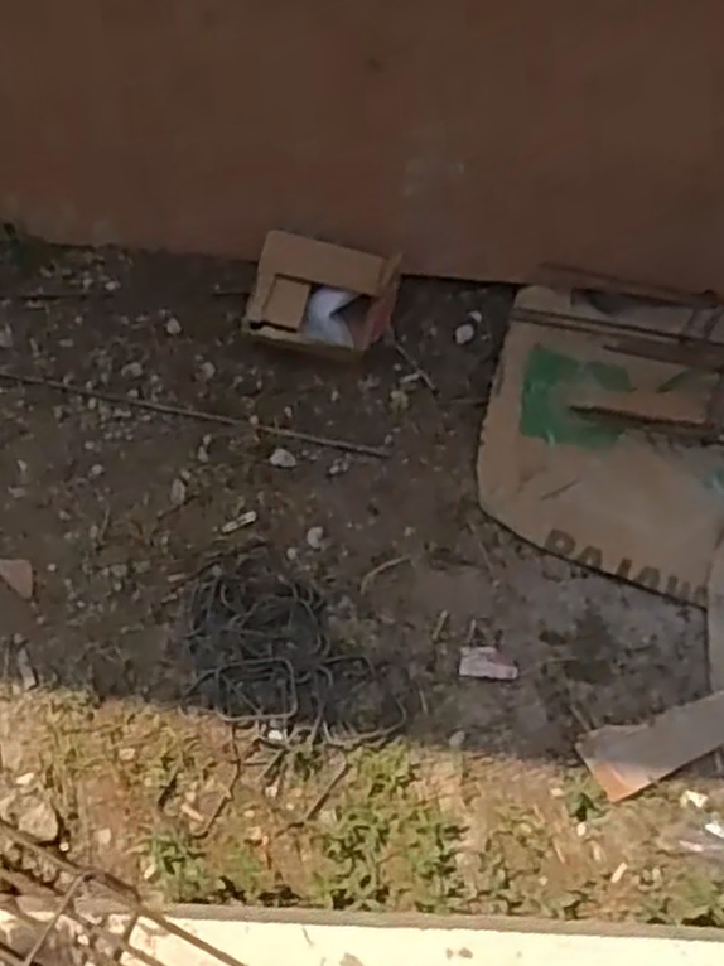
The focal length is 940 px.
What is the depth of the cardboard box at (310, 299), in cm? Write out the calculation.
Edges: (253, 284), (391, 315)
Real span: about 19.0 cm
Span in pixels = sqrt((391 - 253)^2 + (315 - 284)^2) = 141 px
Distance = focal length * real span / span in pixels = 940 * 19.0 / 141 = 126.7 cm
